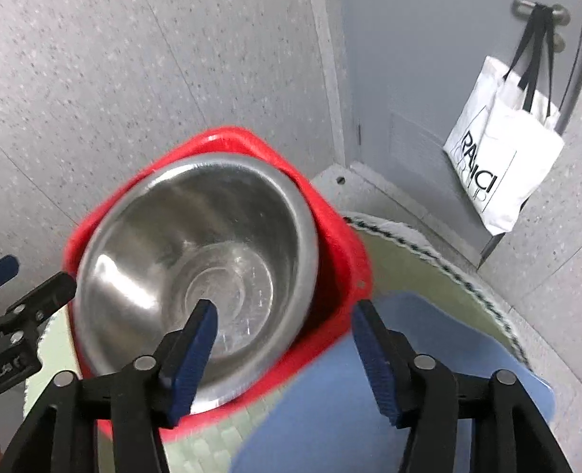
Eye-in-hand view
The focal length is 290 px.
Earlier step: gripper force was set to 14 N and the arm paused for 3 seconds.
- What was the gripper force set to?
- The gripper force was set to 14 N.
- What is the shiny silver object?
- A metal bowl.
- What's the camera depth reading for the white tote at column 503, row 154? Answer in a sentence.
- In this image, the depth of the white tote at column 503, row 154 is roughly 554 millimetres.
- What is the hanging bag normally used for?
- It is normally used for carrying things such as shopping.
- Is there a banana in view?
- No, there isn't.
